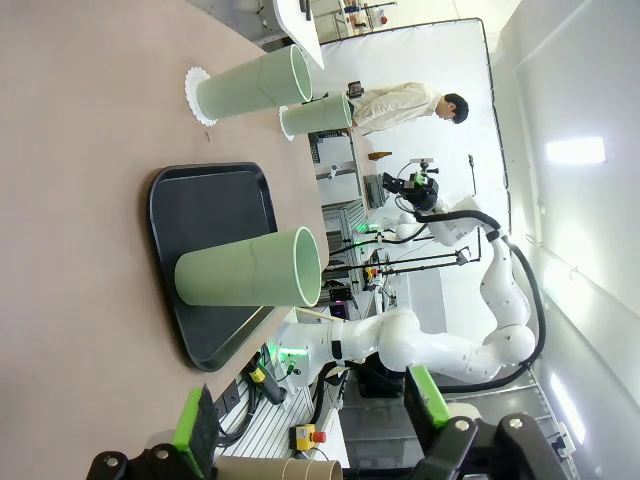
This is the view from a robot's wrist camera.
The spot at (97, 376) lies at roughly 0.27m from the camera.
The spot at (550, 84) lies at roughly 2.92m from the camera.
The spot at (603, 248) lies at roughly 2.44m from the camera.
